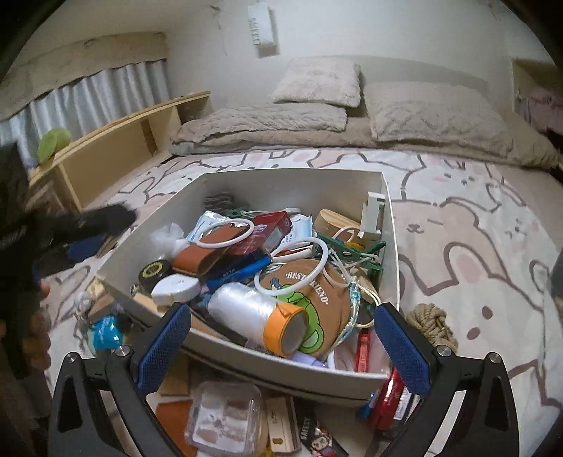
between the surface at column 108, row 322 and the surface at column 387, row 405 which is further from camera
surface at column 108, row 322
Please verify whether the lens is less than 10 cm from the surface at column 169, row 385. Return a boolean.
False
distance camera the surface at column 136, row 106
Answer in cm.
90.2
Using depth, how far is the surface at column 169, row 385 from the surface at column 300, row 377 (cm)?
17.9
How far does the surface at column 292, row 185 lie from the point of view of this shot (cm)?
32.7
